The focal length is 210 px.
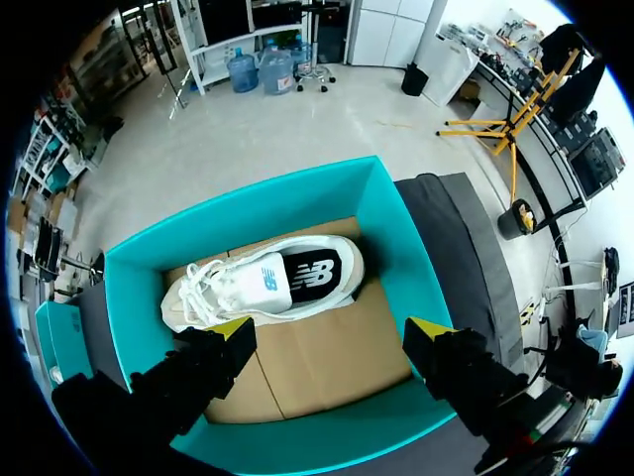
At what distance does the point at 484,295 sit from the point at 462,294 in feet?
0.212

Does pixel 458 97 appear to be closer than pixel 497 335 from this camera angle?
No

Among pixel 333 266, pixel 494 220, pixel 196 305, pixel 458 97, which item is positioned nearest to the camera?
pixel 196 305

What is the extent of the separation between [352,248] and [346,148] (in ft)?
4.368

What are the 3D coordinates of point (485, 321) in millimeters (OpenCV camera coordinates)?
(299, 150, 300)

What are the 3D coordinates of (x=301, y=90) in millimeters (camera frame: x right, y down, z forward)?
(-269, -1406, 1516)

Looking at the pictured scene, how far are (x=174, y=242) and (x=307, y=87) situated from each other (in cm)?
198.5

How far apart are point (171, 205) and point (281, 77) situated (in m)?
1.358

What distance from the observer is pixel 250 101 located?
1452 millimetres

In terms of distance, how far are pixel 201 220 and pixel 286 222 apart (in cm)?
11.6

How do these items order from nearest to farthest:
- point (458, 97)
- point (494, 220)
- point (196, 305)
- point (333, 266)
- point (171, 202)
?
point (196, 305) < point (333, 266) < point (171, 202) < point (494, 220) < point (458, 97)

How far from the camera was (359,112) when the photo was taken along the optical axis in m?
1.471

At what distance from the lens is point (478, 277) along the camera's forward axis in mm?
325

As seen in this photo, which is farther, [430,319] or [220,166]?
[220,166]

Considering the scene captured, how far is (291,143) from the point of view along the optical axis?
1315 millimetres

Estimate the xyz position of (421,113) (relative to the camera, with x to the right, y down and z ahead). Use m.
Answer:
(0.863, -1.246, 1.564)

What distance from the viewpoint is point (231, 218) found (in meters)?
0.215

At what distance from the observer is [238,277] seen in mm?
198

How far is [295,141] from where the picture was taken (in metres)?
1.323

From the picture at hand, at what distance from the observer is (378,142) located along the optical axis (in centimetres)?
138.1

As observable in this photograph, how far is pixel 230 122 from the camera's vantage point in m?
1.361

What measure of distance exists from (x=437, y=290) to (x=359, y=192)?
0.154 m

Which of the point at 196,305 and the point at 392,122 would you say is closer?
the point at 196,305
